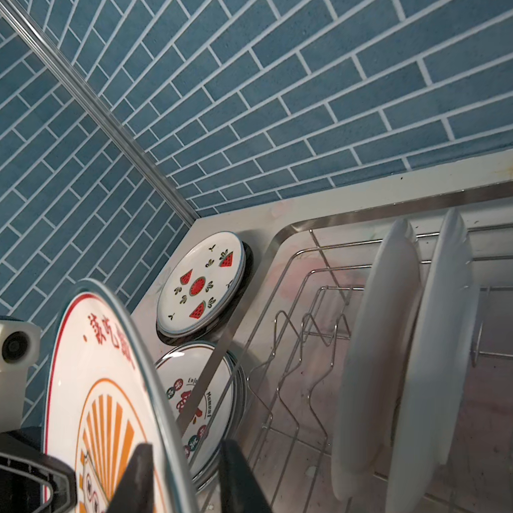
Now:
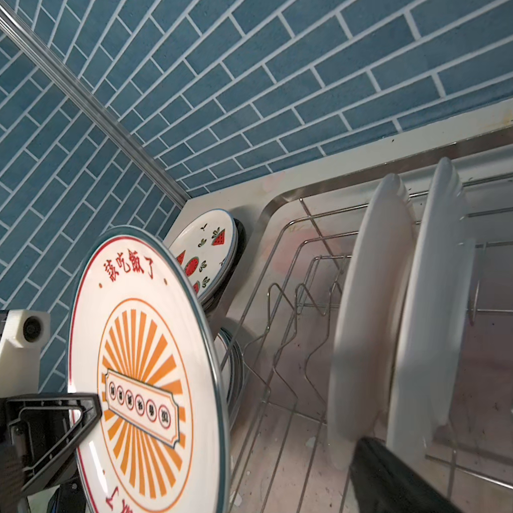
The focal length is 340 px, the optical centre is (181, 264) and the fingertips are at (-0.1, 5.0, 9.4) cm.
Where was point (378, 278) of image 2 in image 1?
[386, 317]
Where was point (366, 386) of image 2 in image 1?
[370, 420]
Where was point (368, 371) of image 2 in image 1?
[373, 404]
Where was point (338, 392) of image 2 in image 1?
[344, 424]
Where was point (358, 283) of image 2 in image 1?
[367, 322]
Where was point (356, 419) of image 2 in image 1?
[359, 452]
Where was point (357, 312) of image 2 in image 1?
[365, 349]
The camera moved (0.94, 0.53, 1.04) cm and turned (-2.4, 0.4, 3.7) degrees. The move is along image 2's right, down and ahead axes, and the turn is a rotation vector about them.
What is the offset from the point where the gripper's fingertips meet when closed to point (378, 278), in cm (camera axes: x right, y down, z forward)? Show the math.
Match in image 1: (386, 317)
Lens distortion: small, but non-square pixels can throw off triangulation
Depth ≈ 17.1 cm
Right of the camera = (x - centre x) * depth / focal length = (378 - 181) * 17.1 / 340 = 9.9 cm
Down from the camera = (y - centre y) * depth / focal length = (278 - 264) * 17.1 / 340 = 0.7 cm
Offset = (right, down, depth) - fingertips = (9.9, 0.7, 17.1) - (-0.1, 5.0, 9.4) = (10.0, -4.3, 7.7) cm
If I closed now, would that point be between the fingertips? no
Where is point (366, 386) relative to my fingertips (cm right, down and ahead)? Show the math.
Match in image 1: (370, 420)
Lens distortion: small
Without the rotation = (370, 420) rotated by (2.4, -0.4, -3.7) degrees = (373, 390)
Shift in x = 373 - 366 = 7 px, too small to triangulate
Depth ≈ 17.4 cm
Right of the camera ≈ 9.5 cm
Down from the camera ≈ 5.8 cm
Offset = (right, down, depth) - fingertips = (9.5, 5.8, 17.4) - (-0.1, 5.0, 9.4) = (9.6, 0.8, 8.0) cm
If I closed now, would that point be between the fingertips? no
